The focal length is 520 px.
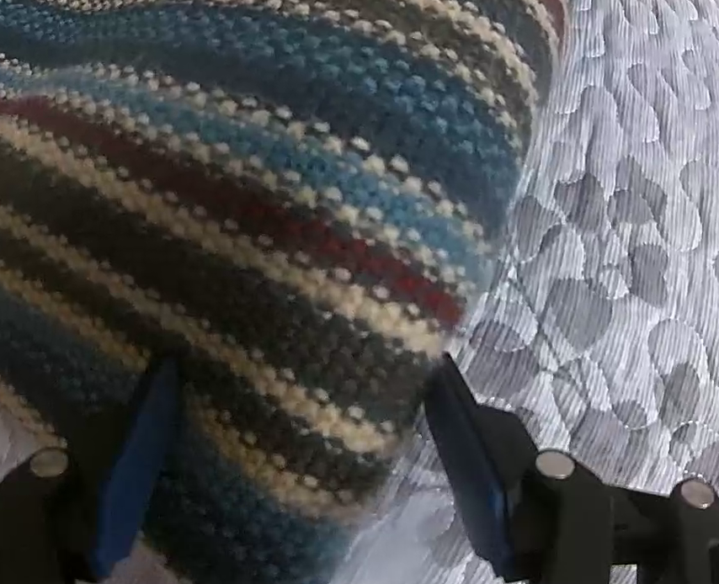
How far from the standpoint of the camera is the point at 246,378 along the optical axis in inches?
4.12

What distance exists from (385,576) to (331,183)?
0.365 feet

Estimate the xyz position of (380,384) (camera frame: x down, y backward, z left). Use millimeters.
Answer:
(19, -105, -5)

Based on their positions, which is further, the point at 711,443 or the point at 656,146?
the point at 656,146

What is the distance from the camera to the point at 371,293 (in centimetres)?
10.4

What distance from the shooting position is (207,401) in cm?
10.6

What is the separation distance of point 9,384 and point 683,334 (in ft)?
0.68

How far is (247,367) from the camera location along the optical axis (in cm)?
10.5

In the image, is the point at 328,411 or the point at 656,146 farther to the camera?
the point at 656,146

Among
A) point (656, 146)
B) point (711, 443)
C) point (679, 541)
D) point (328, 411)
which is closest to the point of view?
point (679, 541)

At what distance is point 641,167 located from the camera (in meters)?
0.17

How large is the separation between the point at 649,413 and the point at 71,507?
0.506ft

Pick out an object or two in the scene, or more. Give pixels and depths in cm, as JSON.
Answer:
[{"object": "knitted sweater", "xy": [214, 107], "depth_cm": 10.8}]

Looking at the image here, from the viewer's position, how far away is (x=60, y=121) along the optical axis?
4.54 inches

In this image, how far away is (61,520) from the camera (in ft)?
0.21

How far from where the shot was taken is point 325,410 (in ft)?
0.34

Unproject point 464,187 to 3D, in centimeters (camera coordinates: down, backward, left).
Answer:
(-2.2, -11.0, -2.3)
